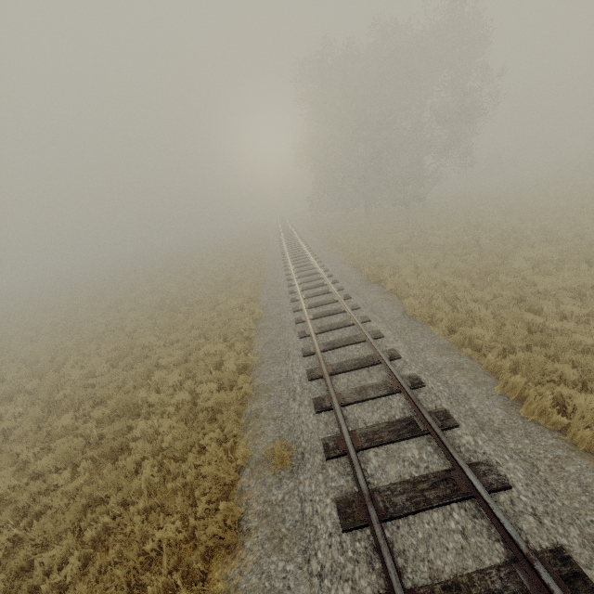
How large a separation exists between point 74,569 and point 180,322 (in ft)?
35.2

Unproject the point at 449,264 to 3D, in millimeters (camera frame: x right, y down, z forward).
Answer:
(7570, -1634, 14727)

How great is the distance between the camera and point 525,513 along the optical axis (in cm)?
393

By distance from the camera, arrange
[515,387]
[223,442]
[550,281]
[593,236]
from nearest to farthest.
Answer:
[515,387] < [223,442] < [550,281] < [593,236]

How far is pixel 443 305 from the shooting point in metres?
10.4

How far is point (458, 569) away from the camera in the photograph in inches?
140

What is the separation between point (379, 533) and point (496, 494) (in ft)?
5.94

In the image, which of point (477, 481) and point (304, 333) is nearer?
point (477, 481)

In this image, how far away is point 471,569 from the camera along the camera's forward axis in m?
3.52

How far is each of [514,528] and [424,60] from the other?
32.4 m

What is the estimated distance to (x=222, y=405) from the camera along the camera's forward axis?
25.6 ft

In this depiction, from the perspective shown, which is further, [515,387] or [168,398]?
[168,398]

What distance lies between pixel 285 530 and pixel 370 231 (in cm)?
2494

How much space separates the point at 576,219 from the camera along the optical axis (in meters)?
17.2

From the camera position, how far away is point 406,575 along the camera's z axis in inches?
142

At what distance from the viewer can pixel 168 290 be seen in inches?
893

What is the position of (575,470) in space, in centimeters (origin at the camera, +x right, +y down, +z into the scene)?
(416, 258, 443)

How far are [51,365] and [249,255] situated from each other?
1821 cm

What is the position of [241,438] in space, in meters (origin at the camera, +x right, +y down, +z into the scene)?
(-1.29, 3.32, 6.96)

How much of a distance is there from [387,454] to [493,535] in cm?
171

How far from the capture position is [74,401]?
9789 mm

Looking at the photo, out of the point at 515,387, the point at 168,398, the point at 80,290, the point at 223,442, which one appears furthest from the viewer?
the point at 80,290

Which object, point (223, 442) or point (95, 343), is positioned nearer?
point (223, 442)
